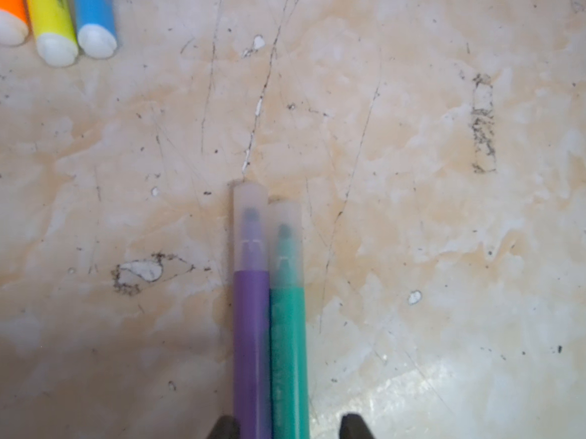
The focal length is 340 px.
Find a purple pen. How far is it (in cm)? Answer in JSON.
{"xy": [252, 285], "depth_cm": 14.0}
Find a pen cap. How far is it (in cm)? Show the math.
Pixel: (249, 192)
Opposite edges: (249, 182), (250, 270)
Size in the image = sqrt((250 - 249)**2 + (270 - 182)**2) = 88 px
Physical size ~ 3.9 cm
Depth = focal length * physical size / size in the image = 340 * 3.9 / 88 = 15.1 cm
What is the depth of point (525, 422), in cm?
16.2
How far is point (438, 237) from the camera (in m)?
0.17
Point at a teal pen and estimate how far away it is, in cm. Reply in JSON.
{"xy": [289, 333], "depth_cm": 13.7}
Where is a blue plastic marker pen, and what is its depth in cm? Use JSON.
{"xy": [93, 1], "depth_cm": 14.4}
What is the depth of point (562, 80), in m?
0.20
